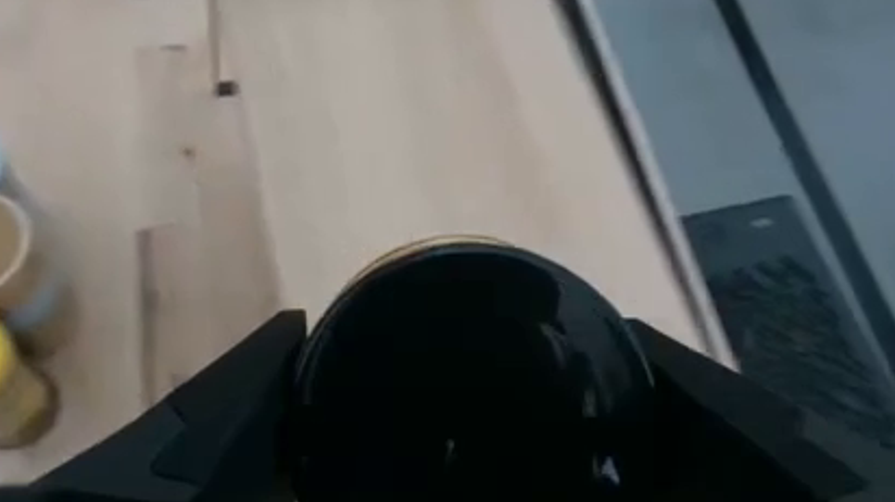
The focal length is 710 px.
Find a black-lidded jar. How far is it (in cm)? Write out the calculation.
Position in the image: (463, 407)
Edges: (292, 425), (648, 425)
Size in pixels = 648 - 292 = 356 px
Real size: about 4.2 cm
Depth = focal length * real size / size in pixels = 710 * 4.2 / 356 = 8.4 cm
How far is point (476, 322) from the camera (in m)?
0.08
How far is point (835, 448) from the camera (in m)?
0.07
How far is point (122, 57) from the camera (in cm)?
53.1
